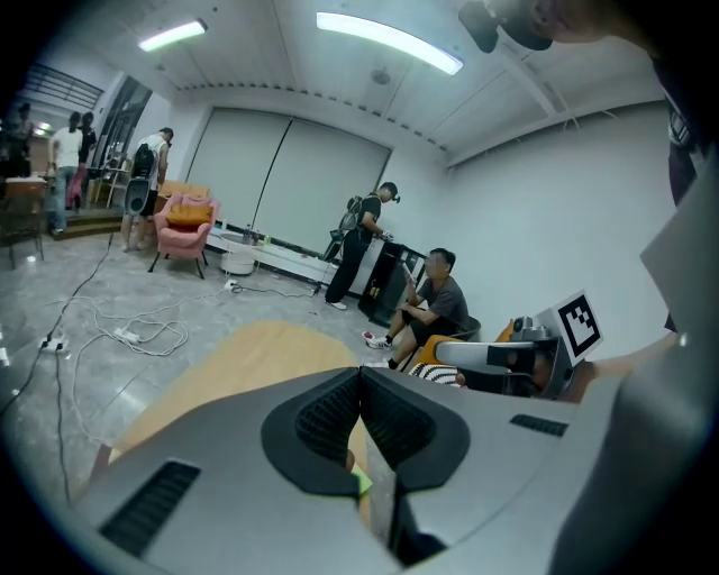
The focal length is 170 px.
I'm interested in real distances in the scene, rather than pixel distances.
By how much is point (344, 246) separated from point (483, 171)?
2.332 meters

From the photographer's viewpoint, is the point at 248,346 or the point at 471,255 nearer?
the point at 248,346

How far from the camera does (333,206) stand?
287.5 centimetres

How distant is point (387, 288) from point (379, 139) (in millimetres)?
2627

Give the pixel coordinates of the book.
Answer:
[362,483]

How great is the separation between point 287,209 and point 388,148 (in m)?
2.181

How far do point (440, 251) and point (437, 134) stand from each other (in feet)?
8.034

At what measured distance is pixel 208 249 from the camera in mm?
2503

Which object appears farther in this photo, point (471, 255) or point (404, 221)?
point (404, 221)

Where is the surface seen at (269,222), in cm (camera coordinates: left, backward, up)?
(164.7, -280.7, 109.8)

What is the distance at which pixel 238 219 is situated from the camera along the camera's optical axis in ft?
8.855

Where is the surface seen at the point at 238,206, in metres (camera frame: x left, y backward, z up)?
(2.252, -2.636, 1.439)

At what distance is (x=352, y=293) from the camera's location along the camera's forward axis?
312.6 centimetres

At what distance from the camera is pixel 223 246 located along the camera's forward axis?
254.6cm

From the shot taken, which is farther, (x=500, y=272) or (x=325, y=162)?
(x=325, y=162)

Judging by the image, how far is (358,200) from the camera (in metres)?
2.052

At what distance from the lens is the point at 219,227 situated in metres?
2.597

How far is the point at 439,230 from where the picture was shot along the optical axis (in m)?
2.733
